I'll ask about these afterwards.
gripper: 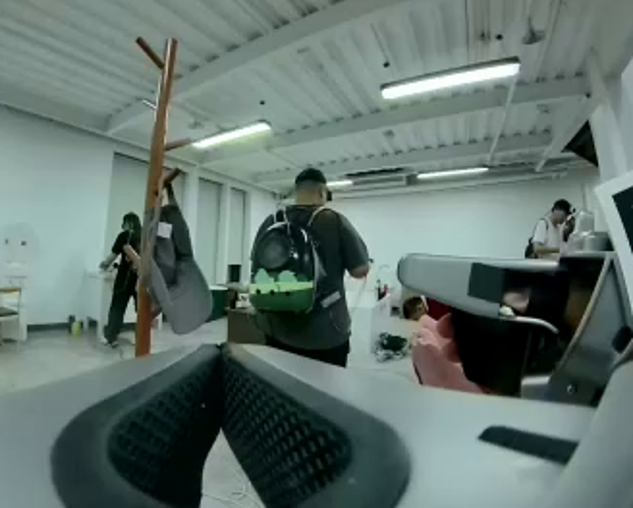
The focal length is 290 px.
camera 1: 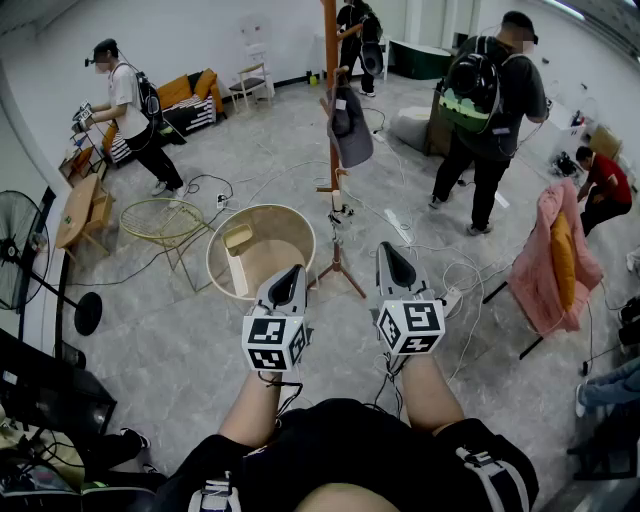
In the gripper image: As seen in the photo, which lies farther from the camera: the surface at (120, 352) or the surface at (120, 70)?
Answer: The surface at (120, 352)
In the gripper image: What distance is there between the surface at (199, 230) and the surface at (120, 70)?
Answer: About 4.10 m
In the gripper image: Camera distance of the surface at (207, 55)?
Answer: About 2.43 m
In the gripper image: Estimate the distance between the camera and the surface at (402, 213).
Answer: About 6.62 m
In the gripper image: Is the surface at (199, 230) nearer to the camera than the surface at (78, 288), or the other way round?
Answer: The surface at (78, 288)
